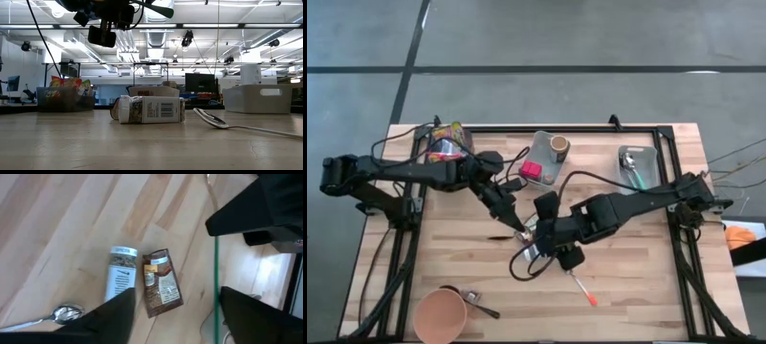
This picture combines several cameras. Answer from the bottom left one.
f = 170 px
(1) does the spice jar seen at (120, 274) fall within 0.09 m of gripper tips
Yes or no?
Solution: no
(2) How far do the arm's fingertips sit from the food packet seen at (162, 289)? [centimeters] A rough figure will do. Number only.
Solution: 23
